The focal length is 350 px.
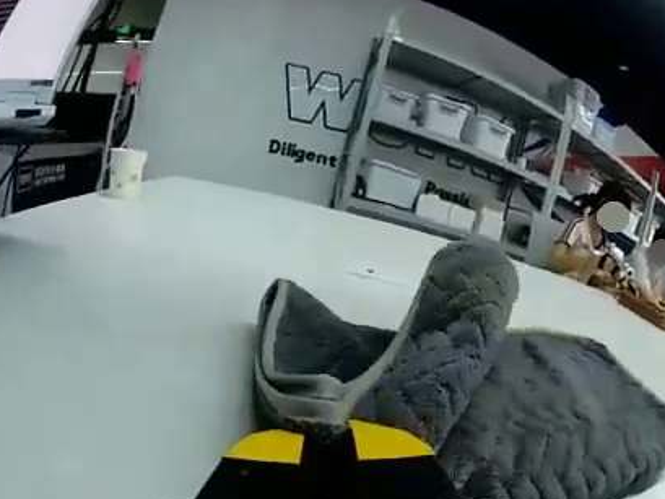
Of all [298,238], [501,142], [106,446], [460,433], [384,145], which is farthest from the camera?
[384,145]

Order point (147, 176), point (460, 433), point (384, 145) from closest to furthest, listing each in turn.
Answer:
point (460, 433), point (147, 176), point (384, 145)

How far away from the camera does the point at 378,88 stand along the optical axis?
6.317 ft

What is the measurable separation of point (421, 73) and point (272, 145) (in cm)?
130.7

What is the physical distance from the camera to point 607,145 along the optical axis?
229.3 centimetres

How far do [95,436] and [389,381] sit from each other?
127mm

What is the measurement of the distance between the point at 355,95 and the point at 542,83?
6.253ft

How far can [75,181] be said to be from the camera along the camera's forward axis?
1931 millimetres

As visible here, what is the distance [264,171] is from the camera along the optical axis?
258.0 cm

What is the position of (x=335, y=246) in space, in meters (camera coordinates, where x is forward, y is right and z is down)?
(0.549, 0.005, -0.005)

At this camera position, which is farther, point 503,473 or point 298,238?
point 298,238

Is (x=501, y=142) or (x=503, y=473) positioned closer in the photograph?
(x=503, y=473)

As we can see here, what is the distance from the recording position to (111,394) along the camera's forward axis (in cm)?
12.9

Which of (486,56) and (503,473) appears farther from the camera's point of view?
(486,56)

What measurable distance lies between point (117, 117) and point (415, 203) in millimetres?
2250

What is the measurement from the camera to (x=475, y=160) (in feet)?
8.686

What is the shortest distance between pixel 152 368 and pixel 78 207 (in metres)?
0.390

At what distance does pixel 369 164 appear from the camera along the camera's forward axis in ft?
7.682

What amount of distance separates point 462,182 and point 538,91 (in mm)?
1306

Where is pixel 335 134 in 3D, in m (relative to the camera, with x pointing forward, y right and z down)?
(2.590, 0.028, -0.901)

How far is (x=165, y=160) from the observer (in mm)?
2345

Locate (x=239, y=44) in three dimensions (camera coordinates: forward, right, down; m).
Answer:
(2.245, -0.692, -1.582)

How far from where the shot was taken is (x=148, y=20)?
8.040 ft
